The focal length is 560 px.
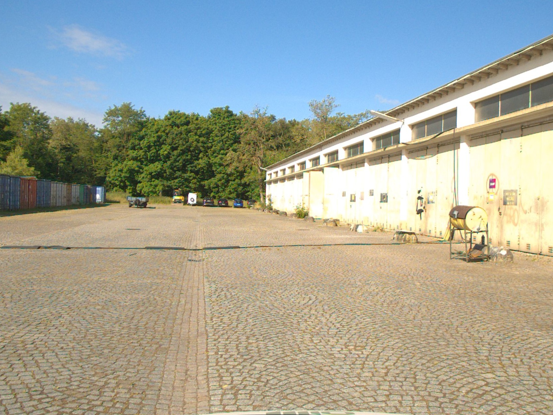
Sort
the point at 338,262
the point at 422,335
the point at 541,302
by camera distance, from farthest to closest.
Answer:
the point at 338,262
the point at 541,302
the point at 422,335

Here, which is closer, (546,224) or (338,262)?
(338,262)

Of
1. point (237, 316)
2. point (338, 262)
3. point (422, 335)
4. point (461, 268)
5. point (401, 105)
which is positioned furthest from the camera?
point (401, 105)

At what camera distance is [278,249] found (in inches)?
683

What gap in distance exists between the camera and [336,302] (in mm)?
8542

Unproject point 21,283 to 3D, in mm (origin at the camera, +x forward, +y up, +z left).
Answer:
(9568, -1236, 4344)

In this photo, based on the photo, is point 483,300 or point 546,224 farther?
point 546,224

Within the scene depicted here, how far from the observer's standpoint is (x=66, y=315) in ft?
23.6

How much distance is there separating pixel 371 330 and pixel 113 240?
48.3 ft

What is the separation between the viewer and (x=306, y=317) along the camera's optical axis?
7414 millimetres

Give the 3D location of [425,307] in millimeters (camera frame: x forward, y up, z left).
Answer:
(8060, -1380, -2160)

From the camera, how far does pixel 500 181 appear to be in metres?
18.0

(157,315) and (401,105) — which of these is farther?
(401,105)

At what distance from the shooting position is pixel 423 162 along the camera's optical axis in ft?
79.6

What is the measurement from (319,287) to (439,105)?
14.6 metres

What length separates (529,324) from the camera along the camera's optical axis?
22.5 ft

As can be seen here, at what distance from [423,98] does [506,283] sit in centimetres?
1404

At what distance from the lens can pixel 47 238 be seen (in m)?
20.0

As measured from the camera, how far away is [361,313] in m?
7.52

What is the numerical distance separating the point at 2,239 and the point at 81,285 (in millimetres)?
11246

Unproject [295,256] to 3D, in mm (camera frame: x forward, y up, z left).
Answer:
(15484, -1279, -527)

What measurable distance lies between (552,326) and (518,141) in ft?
37.6

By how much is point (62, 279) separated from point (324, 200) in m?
29.0
